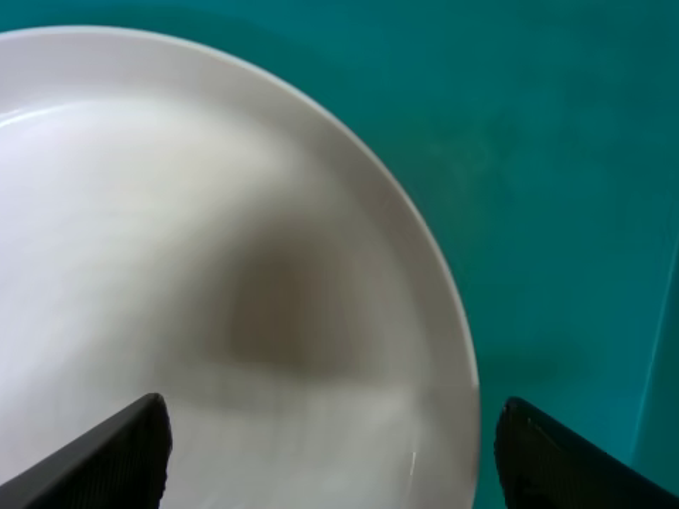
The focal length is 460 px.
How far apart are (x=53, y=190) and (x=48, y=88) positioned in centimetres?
2.7

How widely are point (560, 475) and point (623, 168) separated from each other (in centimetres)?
9.6

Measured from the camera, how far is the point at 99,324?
0.405 ft

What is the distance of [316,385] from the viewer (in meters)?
0.13

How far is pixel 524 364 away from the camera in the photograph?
130mm

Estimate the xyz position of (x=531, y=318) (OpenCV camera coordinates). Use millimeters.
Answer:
(54, 18, 130)

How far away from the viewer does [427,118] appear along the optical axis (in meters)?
0.13

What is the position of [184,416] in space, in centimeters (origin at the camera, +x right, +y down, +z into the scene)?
(-4.2, 4.4, 12.5)

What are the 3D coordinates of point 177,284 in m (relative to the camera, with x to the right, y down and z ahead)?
(-0.044, 0.008, 0.123)

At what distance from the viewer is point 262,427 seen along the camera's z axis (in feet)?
0.41

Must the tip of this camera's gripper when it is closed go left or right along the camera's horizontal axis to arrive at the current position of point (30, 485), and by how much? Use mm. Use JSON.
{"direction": "left", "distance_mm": 38}

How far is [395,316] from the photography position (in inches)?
4.89

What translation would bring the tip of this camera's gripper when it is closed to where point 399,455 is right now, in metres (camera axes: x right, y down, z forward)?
(0.018, 0.020, 0.029)

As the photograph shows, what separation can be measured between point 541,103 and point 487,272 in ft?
0.17

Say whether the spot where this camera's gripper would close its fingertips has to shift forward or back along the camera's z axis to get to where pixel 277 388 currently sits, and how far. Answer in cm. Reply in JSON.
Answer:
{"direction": "forward", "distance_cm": 3.1}

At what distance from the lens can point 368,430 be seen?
0.12m

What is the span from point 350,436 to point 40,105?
0.399ft

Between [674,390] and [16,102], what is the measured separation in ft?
0.64

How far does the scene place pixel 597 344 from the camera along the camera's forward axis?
0.428 ft

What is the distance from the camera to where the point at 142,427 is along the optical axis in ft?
0.27

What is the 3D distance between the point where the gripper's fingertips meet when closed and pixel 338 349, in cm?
3.2

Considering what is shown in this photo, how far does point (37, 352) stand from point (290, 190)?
8.3 cm
